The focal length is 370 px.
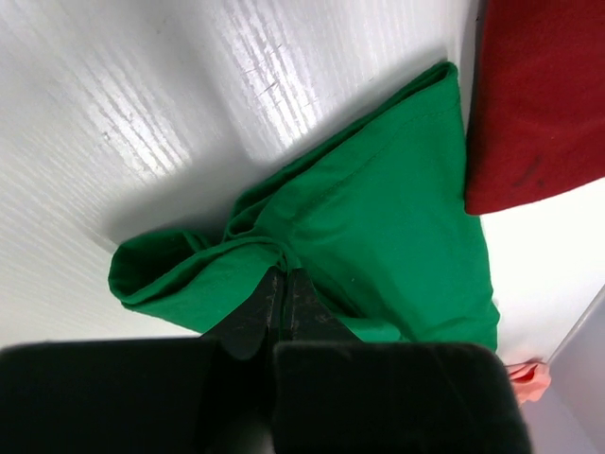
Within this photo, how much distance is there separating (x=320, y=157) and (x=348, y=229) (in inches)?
2.21

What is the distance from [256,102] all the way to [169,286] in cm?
8.7

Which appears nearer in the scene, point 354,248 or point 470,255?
point 354,248

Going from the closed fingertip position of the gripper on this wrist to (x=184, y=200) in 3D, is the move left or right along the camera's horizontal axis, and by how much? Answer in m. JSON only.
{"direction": "left", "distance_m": 0.048}

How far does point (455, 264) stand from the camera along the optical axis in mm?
295

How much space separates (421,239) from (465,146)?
83 millimetres

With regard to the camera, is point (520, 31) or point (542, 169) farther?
point (542, 169)

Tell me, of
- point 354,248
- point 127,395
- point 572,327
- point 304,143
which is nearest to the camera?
point 127,395

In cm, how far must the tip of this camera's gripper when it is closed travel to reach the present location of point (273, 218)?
3.4

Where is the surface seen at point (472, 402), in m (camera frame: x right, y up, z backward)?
(0.014, -0.014, -0.031)

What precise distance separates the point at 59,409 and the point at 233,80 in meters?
0.122

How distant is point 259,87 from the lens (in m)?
0.136

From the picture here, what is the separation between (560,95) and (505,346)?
49.4cm

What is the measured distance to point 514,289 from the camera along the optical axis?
0.374 m

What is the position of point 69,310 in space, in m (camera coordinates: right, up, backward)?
(-0.127, -0.042, -0.197)

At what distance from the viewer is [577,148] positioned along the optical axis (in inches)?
6.84

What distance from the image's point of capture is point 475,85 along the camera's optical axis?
0.163 metres

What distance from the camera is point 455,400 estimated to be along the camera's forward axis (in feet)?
0.101

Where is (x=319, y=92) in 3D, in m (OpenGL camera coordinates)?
(0.005, 0.055, -0.145)

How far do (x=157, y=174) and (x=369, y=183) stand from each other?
3.89 inches

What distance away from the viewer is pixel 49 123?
4.86 inches

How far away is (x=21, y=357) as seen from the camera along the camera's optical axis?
33 mm

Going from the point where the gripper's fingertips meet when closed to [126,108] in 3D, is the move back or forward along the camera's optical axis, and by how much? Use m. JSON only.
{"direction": "back", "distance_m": 0.022}

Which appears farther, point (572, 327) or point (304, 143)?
point (572, 327)

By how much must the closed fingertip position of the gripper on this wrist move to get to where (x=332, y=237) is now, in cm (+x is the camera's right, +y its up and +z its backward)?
(2.1, 1.3, -5.7)

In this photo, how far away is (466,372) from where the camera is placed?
0.032 metres

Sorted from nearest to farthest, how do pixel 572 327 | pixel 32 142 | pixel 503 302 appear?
pixel 32 142
pixel 503 302
pixel 572 327
